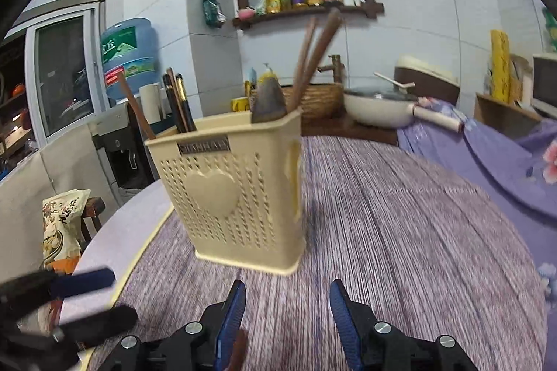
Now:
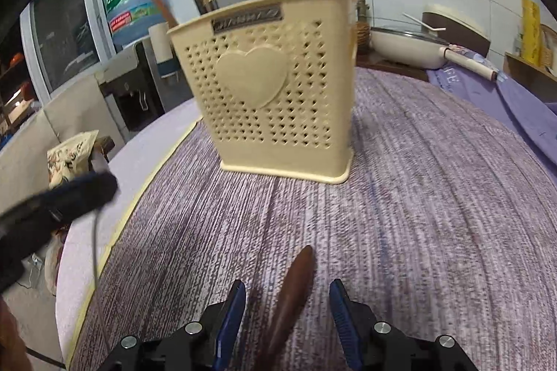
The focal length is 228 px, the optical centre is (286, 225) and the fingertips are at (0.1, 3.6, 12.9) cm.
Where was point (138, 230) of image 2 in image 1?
[129, 303]
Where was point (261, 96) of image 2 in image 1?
[220, 209]
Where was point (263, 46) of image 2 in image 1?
[218, 171]
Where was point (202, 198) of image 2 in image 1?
[180, 283]
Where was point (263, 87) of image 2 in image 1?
[221, 203]
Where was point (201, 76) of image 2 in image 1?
[174, 186]
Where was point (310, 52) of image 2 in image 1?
[253, 179]
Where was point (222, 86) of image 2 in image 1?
[190, 197]
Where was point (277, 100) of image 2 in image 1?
[232, 213]
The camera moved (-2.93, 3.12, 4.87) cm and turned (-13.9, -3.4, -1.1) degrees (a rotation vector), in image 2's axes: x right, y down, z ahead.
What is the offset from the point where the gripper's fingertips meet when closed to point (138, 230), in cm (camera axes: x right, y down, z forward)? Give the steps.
Match in image 1: (129, 303)
Lens distortion: too large to triangulate
Depth by eye ~ 19.2 cm
Right of the camera ~ -14.8 cm
Down from the camera ~ 0.4 cm
From the fingertips = (right, down, depth) - fingertips = (-14.8, 0.4, 19.2) - (0.1, 3.6, 12.9) = (-14.9, -3.2, 6.3) cm
Between the fingers? no
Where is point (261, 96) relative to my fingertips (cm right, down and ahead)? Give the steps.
Match in image 1: (220, 209)
Lens distortion: too large to triangulate
Depth by eye ~ 14.8 cm
Right of the camera ~ -1.8 cm
Down from the camera ~ -9.6 cm
From the fingertips = (right, down, depth) - fingertips = (-1.8, -9.6, 14.8) - (0.1, 3.6, 12.9) = (-1.9, -13.2, 1.9) cm
Between the fingers? no
